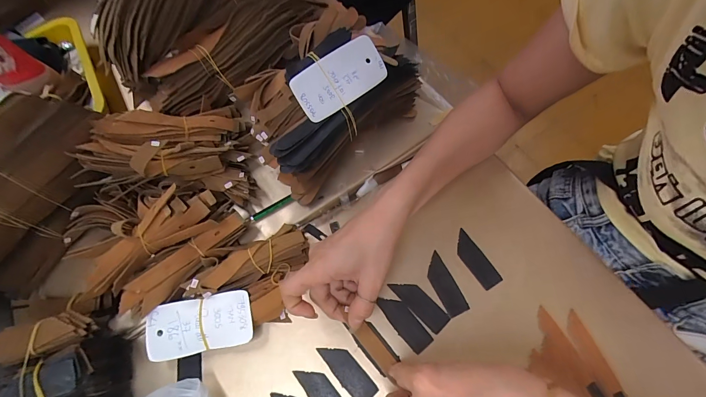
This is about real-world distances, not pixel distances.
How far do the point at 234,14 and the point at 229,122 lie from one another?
0.511 ft

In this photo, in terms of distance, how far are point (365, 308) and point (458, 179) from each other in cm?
17.6

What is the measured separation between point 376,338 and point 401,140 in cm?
23.4

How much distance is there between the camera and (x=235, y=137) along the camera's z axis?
409 millimetres

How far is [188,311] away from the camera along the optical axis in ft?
1.084

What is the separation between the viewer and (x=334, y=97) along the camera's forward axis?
356 mm

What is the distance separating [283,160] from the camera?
34.3 cm

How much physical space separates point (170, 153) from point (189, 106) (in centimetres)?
9.3

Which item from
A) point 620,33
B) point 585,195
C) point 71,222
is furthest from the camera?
point 585,195

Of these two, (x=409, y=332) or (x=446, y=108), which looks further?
(x=446, y=108)

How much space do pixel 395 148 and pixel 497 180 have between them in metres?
0.124

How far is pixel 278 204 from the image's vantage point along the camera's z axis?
0.389 m

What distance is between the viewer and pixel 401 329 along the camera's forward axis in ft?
1.083

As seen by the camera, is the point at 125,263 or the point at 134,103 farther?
the point at 134,103

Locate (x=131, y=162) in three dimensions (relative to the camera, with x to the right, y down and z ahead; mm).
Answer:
(-227, -37, 338)

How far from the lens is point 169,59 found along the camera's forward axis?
0.410 m

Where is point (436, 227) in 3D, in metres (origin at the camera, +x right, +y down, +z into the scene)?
(0.092, 0.032, 0.364)

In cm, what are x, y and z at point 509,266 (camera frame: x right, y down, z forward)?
(16.3, 7.1, 34.4)

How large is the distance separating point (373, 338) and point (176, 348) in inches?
7.55

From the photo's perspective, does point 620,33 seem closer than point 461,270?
Yes

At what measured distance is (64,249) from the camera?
0.377 m

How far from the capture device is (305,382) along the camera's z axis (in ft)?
1.038

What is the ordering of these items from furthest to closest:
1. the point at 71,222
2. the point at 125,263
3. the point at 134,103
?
the point at 134,103, the point at 71,222, the point at 125,263
